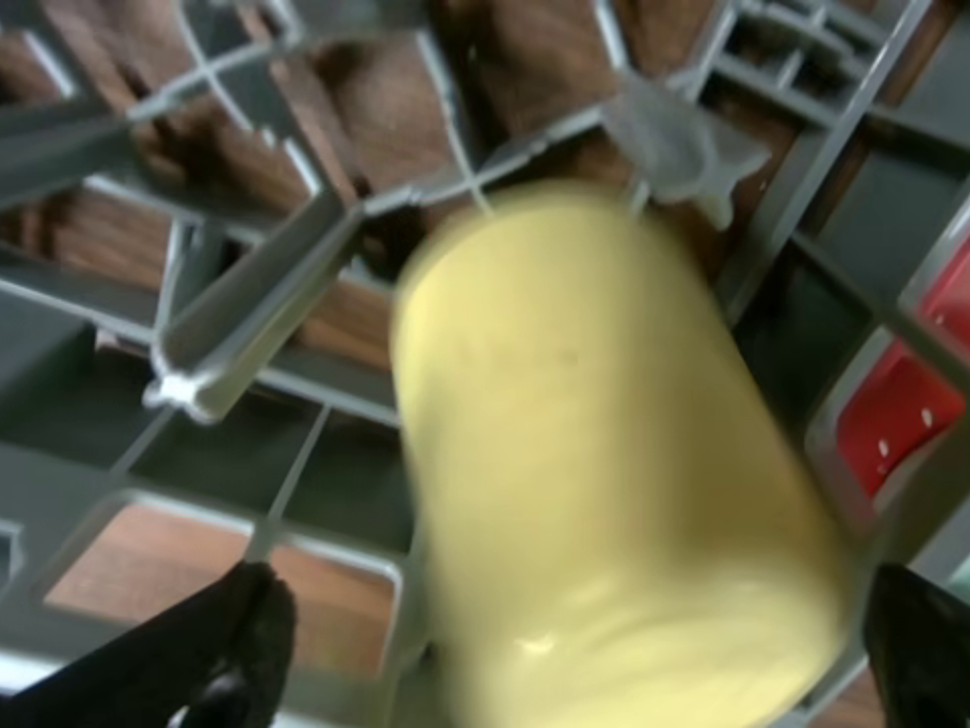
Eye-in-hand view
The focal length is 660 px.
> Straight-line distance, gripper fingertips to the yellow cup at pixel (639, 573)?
2.1 cm
